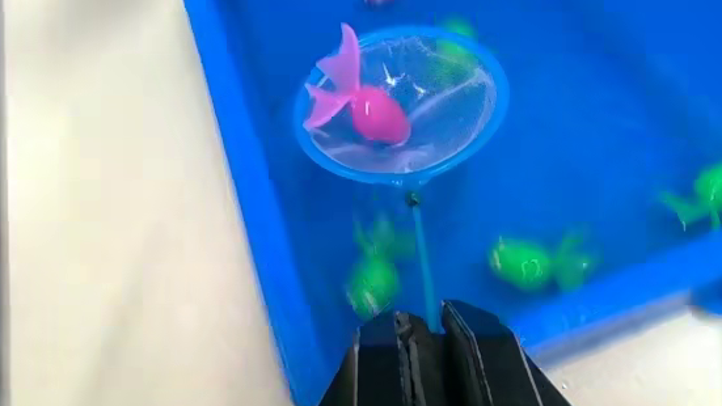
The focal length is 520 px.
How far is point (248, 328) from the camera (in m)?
0.218
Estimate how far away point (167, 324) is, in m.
0.227
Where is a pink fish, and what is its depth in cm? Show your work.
Location: (378, 117)
Edge pixels: (304, 125), (368, 85)
Span in pixels = sqrt((368 - 304)**2 + (125 - 85)**2) = 75 px
True span ~ 2.7 cm
Depth = focal length * true span / span in pixels = 520 * 2.7 / 75 = 18.7 cm
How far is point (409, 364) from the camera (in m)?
0.072
